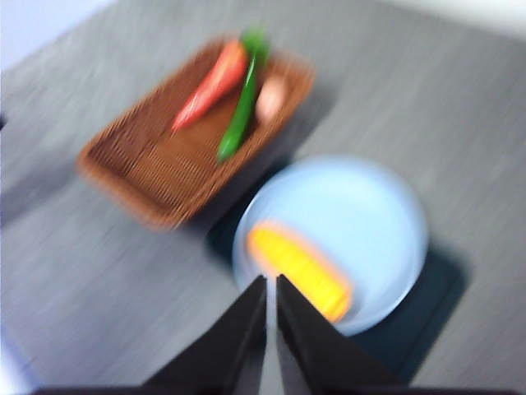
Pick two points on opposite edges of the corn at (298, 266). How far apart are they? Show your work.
Physical size ~ 13.2 cm
Edge pixels: (250, 230), (350, 305)
Size in the image = sqrt((350 - 250)**2 + (305 - 230)**2) = 125 px
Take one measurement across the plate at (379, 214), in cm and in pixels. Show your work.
Physical size ~ 19.2 cm
Edge pixels: (251, 201), (417, 274)
Size in the image = sqrt((417 - 251)**2 + (274 - 201)**2) = 181 px
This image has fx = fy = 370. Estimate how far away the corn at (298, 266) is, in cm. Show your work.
Depth = focal length * physical size / size in the image = 370 * 13.2 / 125 = 39.1 cm
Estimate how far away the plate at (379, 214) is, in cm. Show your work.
Depth = focal length * physical size / size in the image = 370 * 19.2 / 181 = 39.2 cm
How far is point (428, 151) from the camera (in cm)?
48.1
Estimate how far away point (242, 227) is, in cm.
41.6
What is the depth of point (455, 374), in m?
0.34
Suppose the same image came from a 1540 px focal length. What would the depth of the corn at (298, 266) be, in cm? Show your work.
Depth = focal length * physical size / size in the image = 1540 * 13.2 / 125 = 162.6 cm
